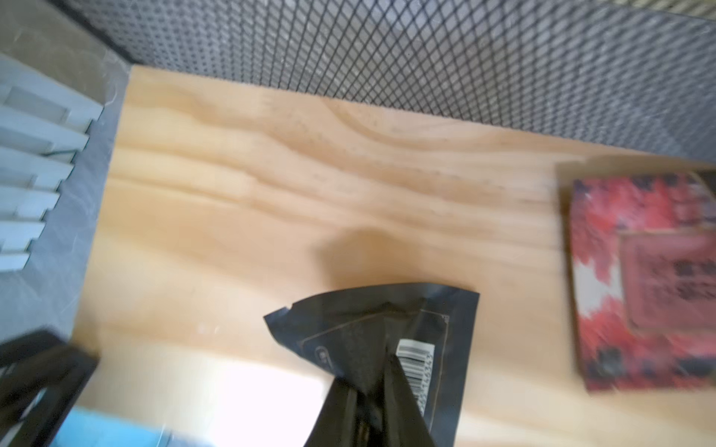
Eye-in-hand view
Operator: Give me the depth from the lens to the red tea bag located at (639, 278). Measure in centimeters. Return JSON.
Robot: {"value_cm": 9.7}
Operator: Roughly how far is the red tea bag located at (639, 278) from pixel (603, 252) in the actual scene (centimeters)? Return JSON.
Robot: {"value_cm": 1.6}
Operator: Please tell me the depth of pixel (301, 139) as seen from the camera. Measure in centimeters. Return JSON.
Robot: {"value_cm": 11.3}
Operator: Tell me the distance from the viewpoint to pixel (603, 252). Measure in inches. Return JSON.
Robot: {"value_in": 3.8}
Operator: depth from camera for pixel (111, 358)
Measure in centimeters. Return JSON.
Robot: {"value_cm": 11.5}
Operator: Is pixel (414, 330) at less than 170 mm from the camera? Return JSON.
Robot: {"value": true}
